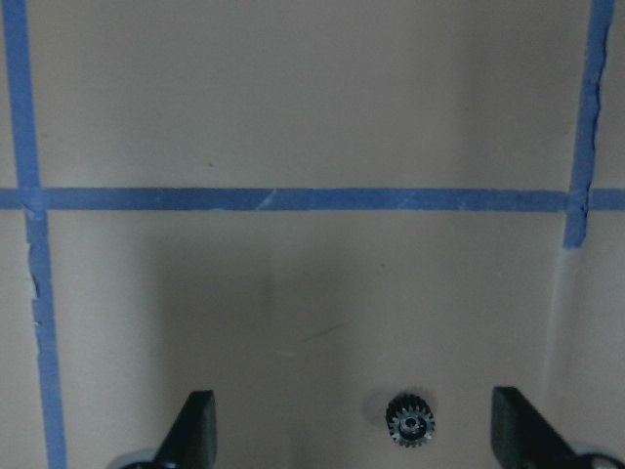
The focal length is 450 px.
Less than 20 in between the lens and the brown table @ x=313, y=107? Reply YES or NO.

YES

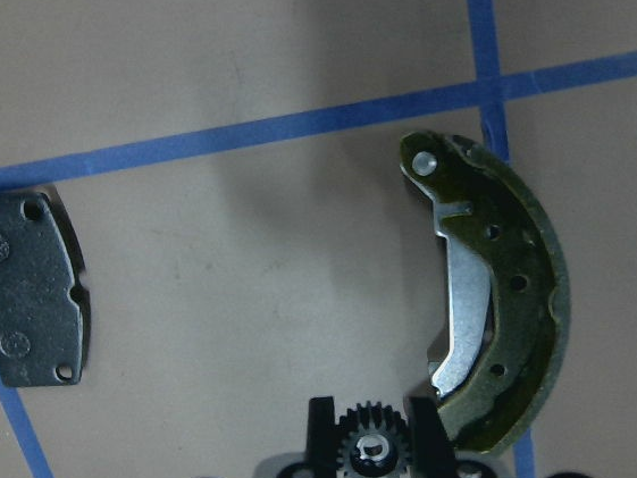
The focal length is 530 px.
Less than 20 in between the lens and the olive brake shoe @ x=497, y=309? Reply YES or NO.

YES

